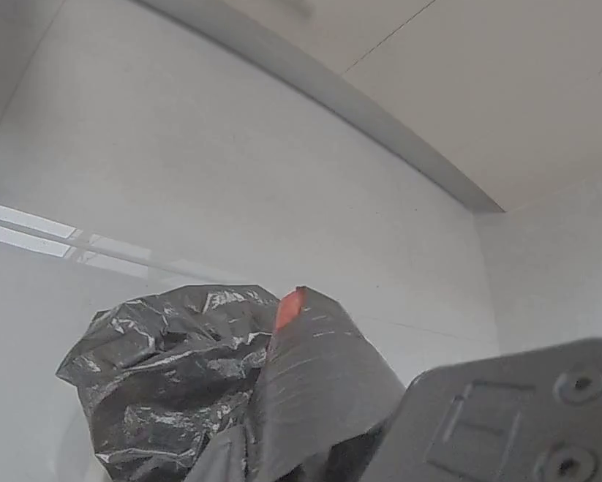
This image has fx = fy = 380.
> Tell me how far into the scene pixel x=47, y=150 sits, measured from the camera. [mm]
374 mm
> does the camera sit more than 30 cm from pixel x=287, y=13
Yes
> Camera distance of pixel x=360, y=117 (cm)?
85.2 cm
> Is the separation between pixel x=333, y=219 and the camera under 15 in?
No
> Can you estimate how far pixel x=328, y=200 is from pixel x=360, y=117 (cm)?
26.5 cm
